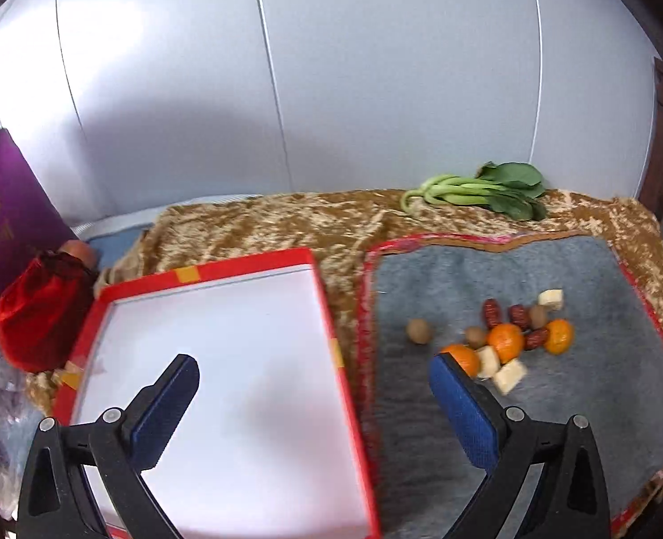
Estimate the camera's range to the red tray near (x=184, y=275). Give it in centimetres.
26.3

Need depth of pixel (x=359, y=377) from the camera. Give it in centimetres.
20.1

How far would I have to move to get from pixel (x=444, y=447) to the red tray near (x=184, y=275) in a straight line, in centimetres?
28.9

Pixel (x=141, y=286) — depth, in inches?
10.1

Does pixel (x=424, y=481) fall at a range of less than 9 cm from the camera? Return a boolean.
false

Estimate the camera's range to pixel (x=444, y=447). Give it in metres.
0.150

